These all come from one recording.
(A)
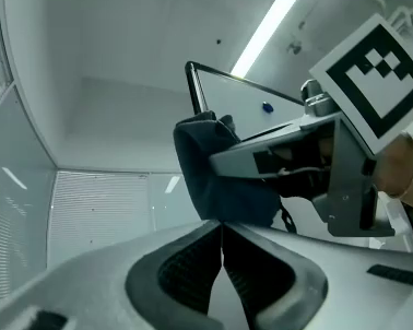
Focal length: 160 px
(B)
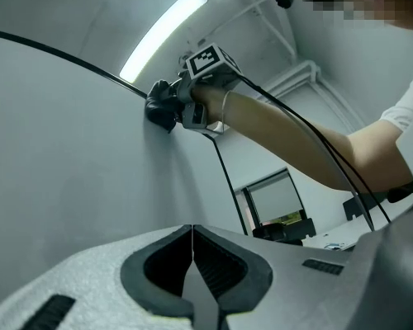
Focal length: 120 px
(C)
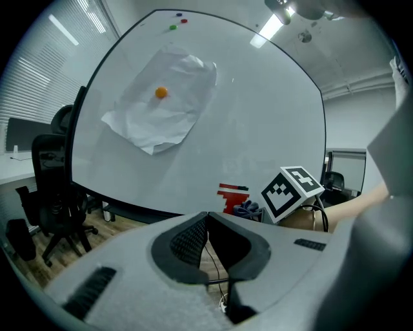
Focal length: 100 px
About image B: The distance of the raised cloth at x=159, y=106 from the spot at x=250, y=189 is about 2.10 meters.
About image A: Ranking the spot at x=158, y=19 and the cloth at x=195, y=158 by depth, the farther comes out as the spot at x=158, y=19.
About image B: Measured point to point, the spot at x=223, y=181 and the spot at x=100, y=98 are 0.40 meters apart.
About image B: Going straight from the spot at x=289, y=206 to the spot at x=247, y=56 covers 2.43 meters.
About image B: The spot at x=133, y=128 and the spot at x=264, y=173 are 2.01 meters apart.
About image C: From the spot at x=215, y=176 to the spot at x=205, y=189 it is 0.04 meters.
